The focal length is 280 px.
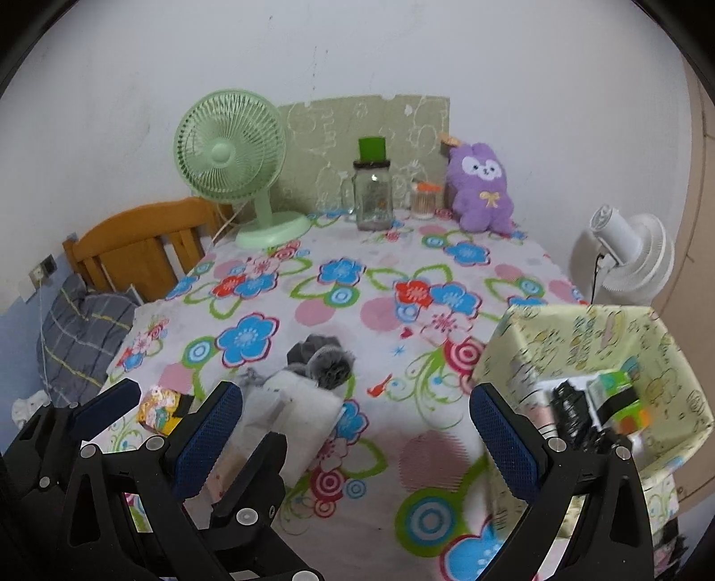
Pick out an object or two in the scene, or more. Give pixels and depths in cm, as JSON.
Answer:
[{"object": "yellow box", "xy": [580, 339], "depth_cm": 17.7}]

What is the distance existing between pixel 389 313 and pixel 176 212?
26.41 inches

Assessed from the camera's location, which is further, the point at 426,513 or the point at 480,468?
the point at 480,468

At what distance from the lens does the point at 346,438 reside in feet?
0.698

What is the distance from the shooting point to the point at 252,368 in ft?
0.909

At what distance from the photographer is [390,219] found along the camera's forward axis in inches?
20.44

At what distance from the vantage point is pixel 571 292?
334mm

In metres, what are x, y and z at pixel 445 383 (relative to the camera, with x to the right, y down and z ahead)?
(0.087, 0.073, 0.247)

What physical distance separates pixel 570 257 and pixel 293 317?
2.718ft

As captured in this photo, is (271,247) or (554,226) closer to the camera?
(271,247)

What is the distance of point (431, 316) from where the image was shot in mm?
322

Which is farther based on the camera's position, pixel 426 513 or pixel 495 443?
pixel 426 513

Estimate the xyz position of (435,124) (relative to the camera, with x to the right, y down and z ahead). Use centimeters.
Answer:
(18.0, -40.9, 50.2)

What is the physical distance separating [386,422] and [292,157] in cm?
59.9

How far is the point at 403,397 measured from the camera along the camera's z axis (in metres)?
0.239

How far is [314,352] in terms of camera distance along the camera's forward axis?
9.95 inches

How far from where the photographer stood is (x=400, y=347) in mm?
291

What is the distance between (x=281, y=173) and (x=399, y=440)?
62.3cm
